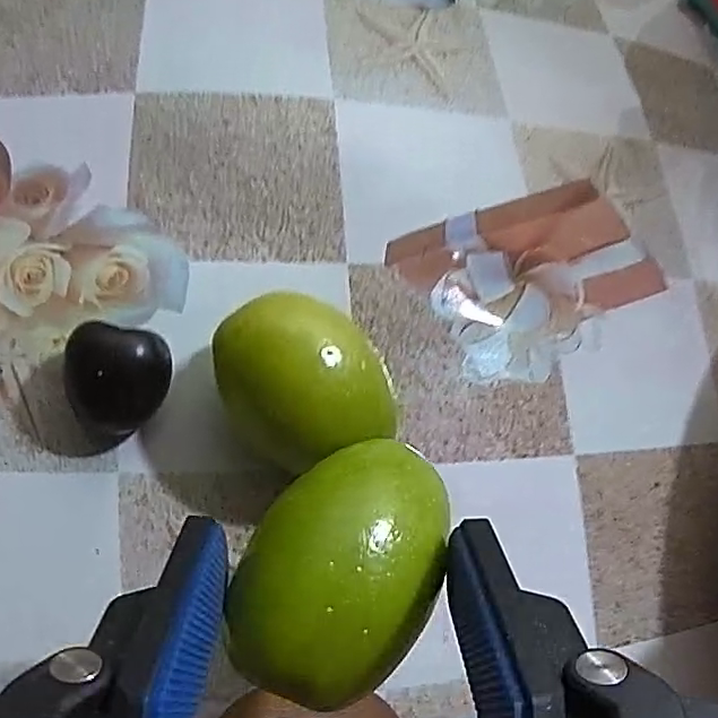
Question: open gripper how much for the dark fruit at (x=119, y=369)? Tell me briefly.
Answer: The dark fruit at (x=119, y=369) has a width of 2.7 centimetres.

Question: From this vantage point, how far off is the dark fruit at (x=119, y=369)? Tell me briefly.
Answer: The depth at the dark fruit at (x=119, y=369) is 16.6 centimetres.

